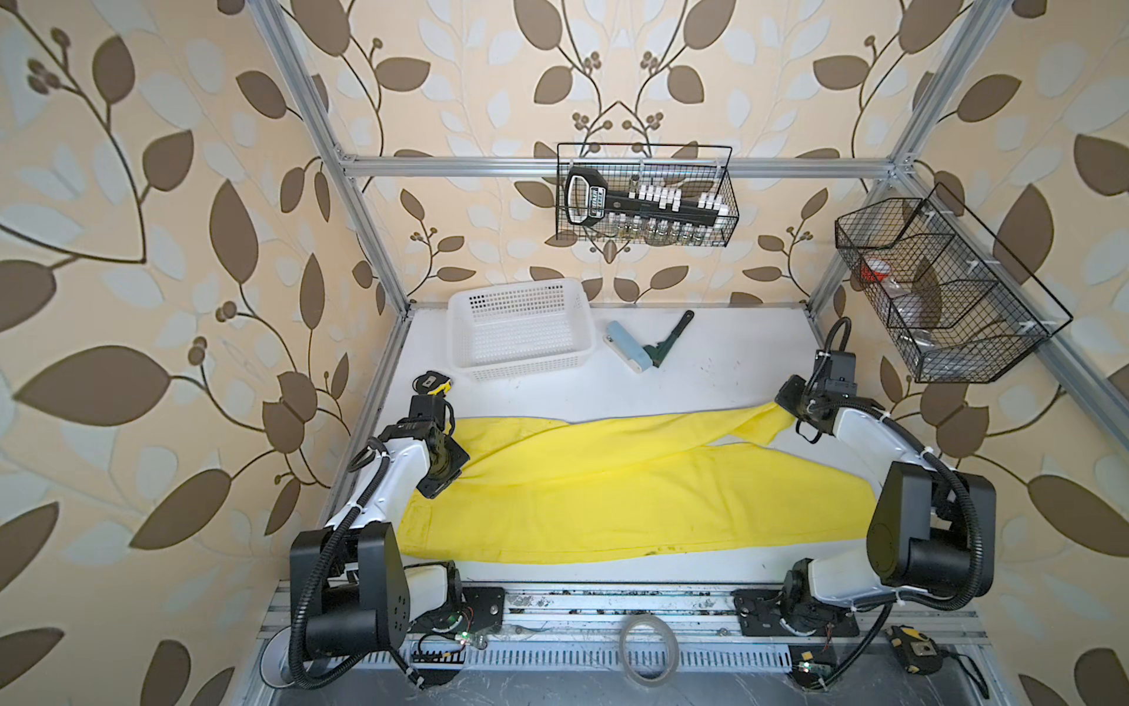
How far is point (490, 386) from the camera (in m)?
1.08
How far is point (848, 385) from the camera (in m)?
0.71
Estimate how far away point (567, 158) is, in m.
0.93
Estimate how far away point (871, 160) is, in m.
0.93
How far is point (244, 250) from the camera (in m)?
0.72
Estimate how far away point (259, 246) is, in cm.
73.1
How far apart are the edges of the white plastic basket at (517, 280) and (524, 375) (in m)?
0.27
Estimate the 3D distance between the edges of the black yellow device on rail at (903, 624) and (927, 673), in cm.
6.7
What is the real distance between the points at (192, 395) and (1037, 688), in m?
1.32
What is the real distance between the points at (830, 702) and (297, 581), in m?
0.79
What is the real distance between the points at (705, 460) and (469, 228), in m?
0.78
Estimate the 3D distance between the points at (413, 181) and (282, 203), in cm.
27.8
